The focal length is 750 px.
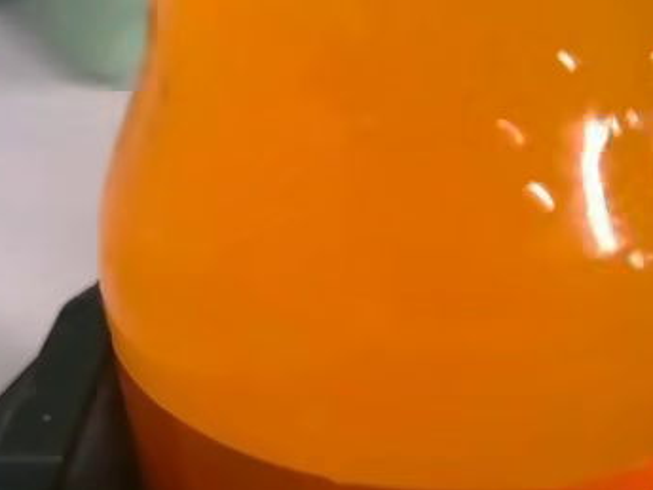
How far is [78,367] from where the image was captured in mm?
66

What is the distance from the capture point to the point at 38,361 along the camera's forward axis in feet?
0.225

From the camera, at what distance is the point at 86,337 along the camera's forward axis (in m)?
0.070

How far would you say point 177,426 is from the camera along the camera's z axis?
5.8 cm

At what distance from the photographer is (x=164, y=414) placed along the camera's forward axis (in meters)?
0.059

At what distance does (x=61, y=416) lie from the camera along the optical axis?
62 mm

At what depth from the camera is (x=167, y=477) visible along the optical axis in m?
0.061

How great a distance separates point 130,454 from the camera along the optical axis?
0.068 meters
